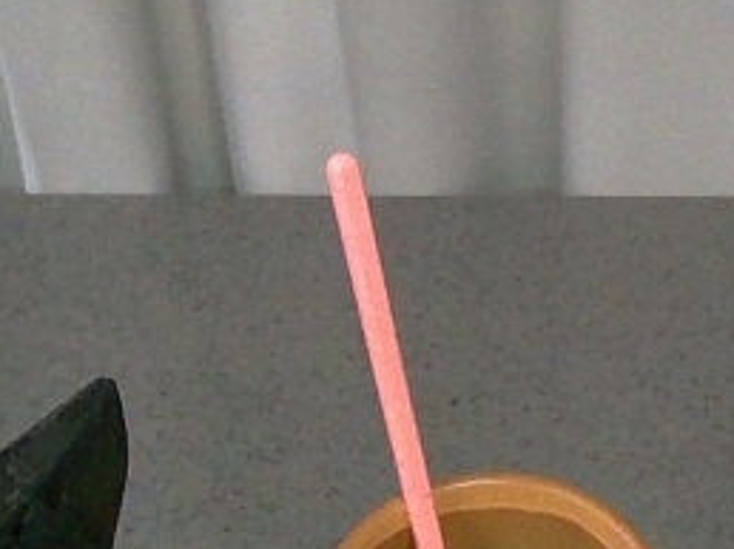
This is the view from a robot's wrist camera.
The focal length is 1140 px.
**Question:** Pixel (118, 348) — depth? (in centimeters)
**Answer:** 56 centimeters

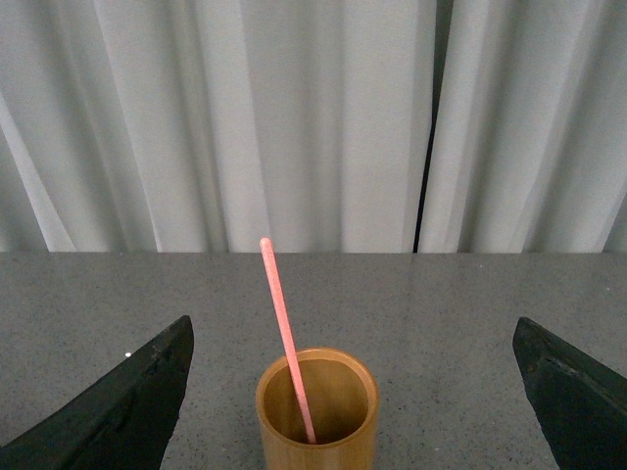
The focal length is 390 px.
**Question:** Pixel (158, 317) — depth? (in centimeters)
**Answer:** 52 centimeters

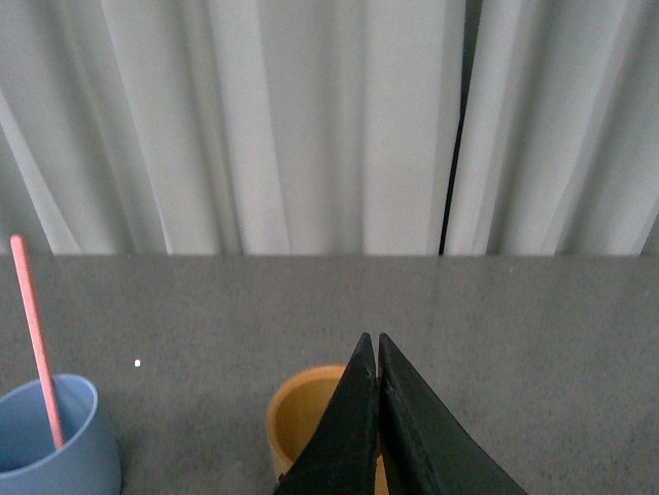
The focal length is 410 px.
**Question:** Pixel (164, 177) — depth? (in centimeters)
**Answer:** 58 centimeters

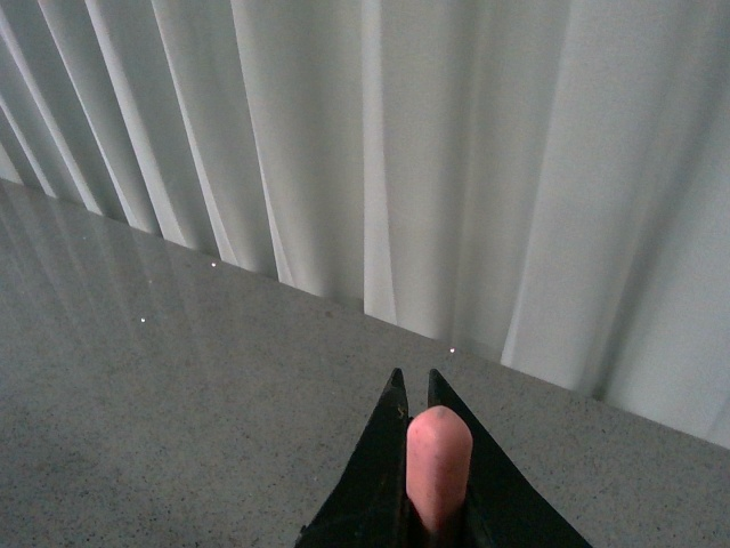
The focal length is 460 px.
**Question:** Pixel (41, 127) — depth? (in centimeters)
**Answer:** 88 centimeters

